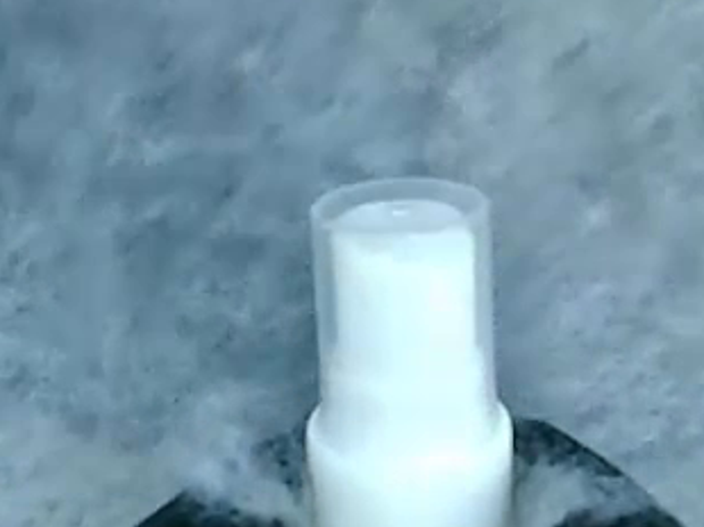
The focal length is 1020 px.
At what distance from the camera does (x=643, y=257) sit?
0.114 metres

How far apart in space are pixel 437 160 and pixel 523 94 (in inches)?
0.45

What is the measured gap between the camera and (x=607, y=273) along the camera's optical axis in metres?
0.114

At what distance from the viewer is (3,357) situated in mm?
123

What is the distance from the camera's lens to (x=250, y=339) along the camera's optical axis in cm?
12.0

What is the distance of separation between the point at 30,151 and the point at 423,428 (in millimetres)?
53

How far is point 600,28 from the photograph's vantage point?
106mm

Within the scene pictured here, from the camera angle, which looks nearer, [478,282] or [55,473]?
[478,282]

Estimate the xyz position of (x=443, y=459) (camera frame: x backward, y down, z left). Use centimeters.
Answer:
(-10.6, 2.1, -1.0)

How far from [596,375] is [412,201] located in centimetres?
3.1

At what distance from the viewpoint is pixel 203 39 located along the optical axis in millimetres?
110

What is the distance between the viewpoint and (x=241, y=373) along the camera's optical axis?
0.122 m

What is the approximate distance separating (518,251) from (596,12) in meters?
0.026

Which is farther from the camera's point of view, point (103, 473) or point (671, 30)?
point (103, 473)

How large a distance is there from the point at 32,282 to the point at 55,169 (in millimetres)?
14

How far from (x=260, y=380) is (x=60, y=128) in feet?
0.120

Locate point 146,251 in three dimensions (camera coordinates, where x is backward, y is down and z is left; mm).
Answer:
(-117, -1, 24)

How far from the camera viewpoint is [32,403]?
125 mm

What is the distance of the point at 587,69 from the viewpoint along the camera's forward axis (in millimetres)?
108

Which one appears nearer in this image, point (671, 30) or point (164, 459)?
point (671, 30)

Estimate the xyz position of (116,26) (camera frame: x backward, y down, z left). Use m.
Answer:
(-0.110, -0.025, 0.025)
